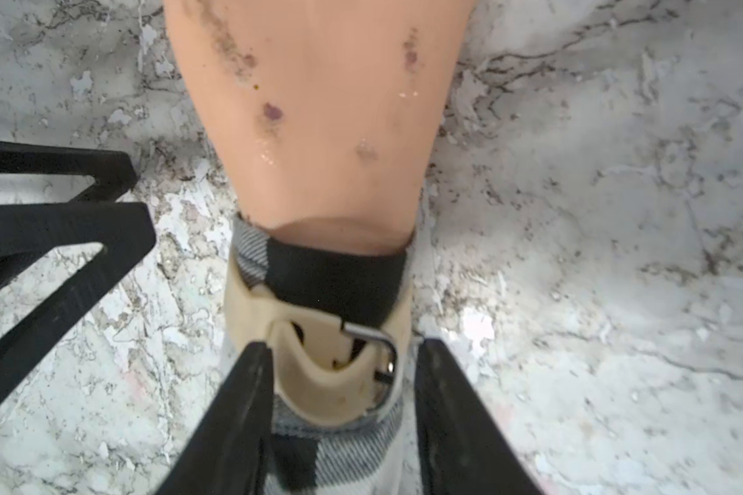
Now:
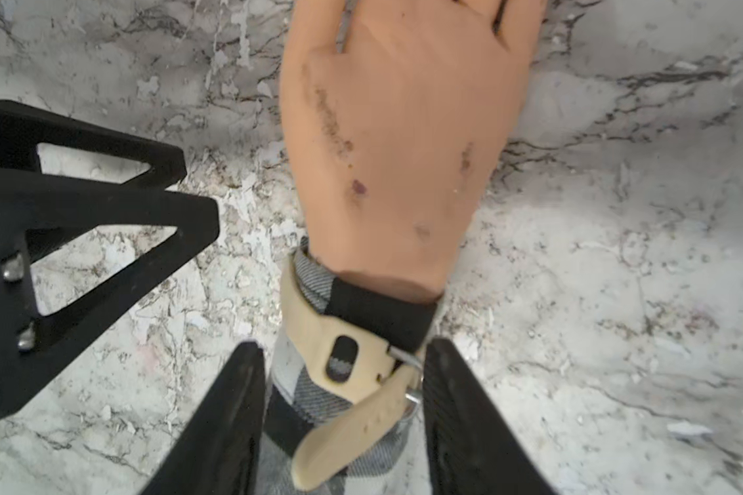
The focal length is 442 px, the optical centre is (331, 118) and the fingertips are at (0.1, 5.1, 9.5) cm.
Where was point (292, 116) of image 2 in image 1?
[177, 39]
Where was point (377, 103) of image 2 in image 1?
[282, 1]
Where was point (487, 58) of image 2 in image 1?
out of view
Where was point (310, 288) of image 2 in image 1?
[246, 256]
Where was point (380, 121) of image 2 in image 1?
[288, 23]
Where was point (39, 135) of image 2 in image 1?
out of view
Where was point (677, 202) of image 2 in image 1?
[726, 90]
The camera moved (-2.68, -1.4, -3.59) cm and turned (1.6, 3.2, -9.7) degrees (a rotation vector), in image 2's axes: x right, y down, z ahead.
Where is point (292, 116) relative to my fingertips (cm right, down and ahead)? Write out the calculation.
Same point in image 1: (177, 39)
Lens distortion: small
With the camera's turn undone = (177, 39) rotated by (-1.6, -3.2, 9.7) degrees = (165, 23)
Parallax in x = 165 - 292 = -127 px
Pixels from centre = 165 - 331 = -166 px
Depth = (focal length · move right - pixels from centre · move ahead) / parallax = (442 · (-2.68) - (-166) · (-3.59)) / (-127) = (-1184.56 - 595.94) / (-127) = -1780.5 / (-127) = 14.0 cm
Right of the camera = (x - centre x) · depth / focal length = (292 - 331) · 14.0 / 442 = -1.2 cm
Down from the camera = (y - centre y) · depth / focal length = (116 - 118) · 14.0 / 442 = -0.1 cm
From the fingertips = (right, down, depth) - fingertips = (-1.2, -0.1, 14.0) - (0.1, 5.1, 9.5) = (-1.3, -5.2, 4.5) cm
If I closed now, would that point be between the fingertips? no
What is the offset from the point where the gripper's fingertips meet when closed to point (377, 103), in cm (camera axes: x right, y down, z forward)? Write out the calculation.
Same point in image 1: (282, 1)
Lens distortion: small
With the camera's turn undone = (282, 1) rotated by (-1.6, -3.2, 9.7) degrees = (277, 5)
Parallax in x = 277 - 377 = -100 px
Pixels from centre = 277 - 331 = -54 px
Depth = (focal length · move right - pixels from centre · move ahead) / parallax = (442 · (-2.68) - (-54) · (-3.59)) / (-100) = (-1184.56 - 193.86) / (-100) = -1378.42 / (-100) = 13.8 cm
Right of the camera = (x - centre x) · depth / focal length = (377 - 331) · 13.8 / 442 = 1.4 cm
Down from the camera = (y - centre y) · depth / focal length = (103 - 118) · 13.8 / 442 = -0.5 cm
From the fingertips = (right, down, depth) - fingertips = (1.4, -0.5, 13.8) - (0.1, 5.1, 9.5) = (1.3, -5.6, 4.3) cm
If I closed now, would that point be between the fingertips? no
